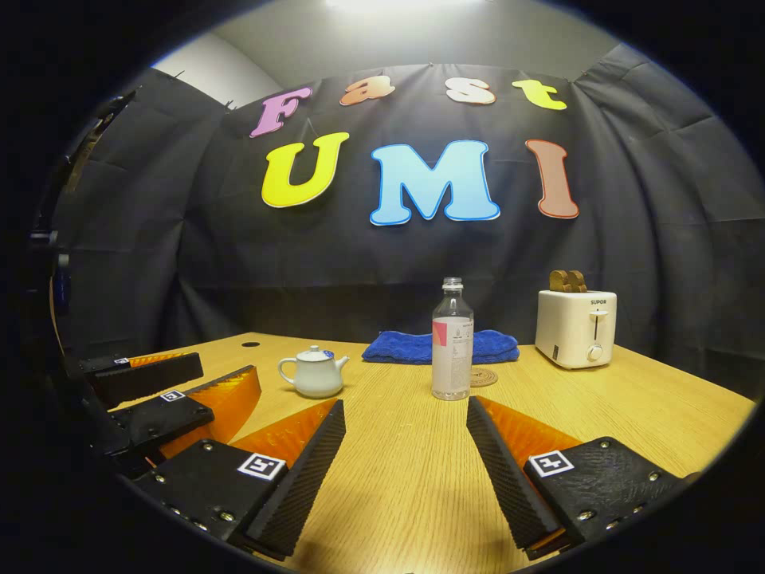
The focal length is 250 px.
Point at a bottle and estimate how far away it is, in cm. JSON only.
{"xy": [453, 313], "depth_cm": 33.6}
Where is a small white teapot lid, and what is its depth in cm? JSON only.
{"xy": [315, 355], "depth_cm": 34.4}
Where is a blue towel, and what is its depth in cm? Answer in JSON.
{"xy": [397, 347], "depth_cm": 55.4}
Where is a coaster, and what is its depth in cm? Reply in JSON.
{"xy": [482, 375], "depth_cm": 42.2}
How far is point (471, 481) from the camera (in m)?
0.162
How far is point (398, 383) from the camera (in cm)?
41.9
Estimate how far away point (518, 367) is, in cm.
45.9
